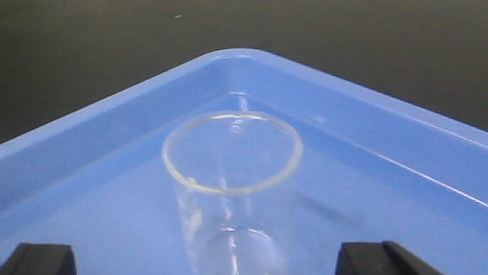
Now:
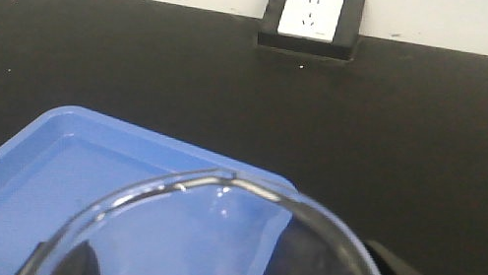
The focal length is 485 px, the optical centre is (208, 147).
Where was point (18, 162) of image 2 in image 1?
[158, 116]
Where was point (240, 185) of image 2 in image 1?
moved
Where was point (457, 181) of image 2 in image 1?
out of view
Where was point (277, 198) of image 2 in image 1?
moved
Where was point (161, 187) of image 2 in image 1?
moved
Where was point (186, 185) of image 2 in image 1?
moved
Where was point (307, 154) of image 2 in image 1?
out of view
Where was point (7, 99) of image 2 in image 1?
[166, 45]
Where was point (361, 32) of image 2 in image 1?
out of view
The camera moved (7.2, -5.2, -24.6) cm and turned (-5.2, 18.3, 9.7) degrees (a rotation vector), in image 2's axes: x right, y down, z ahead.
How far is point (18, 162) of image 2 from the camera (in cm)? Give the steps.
Match in image 1: (158, 116)
Lens distortion: small
With the camera's turn undone = (158, 116) rotated by (5.2, -18.3, -9.7) degrees = (-20, 90)
Parallax in y = 90 − 162 = -72 px
Pixels from centre = 90 − 147 = -57 px
Depth = (focal length × move down − pixels from centre × move ahead) / parallax = (485 × (-5.2) − (-57) × (-24.6)) / (-72) = (-2522 − 1402.2) / (-72) = -3924.2 / (-72) = 54.5 cm
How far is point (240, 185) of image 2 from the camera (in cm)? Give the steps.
Match in image 1: it moved, so can't triangulate
Depth ≈ 11.4 cm
